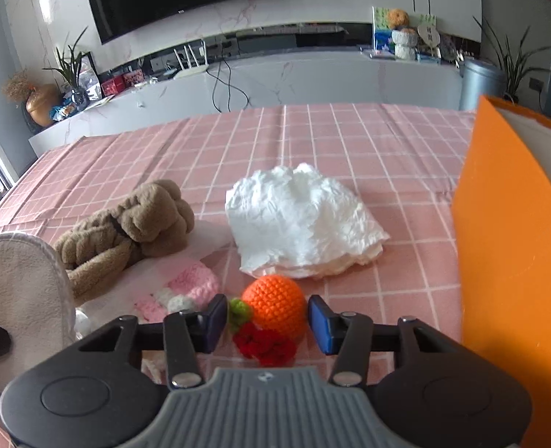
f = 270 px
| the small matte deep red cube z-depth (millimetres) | not in the image |
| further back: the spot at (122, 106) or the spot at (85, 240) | spot at (122, 106) |
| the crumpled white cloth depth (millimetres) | 198 |
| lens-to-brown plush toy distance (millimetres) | 175 |
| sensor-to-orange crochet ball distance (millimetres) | 142 |
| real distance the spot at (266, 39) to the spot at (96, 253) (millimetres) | 1580 |
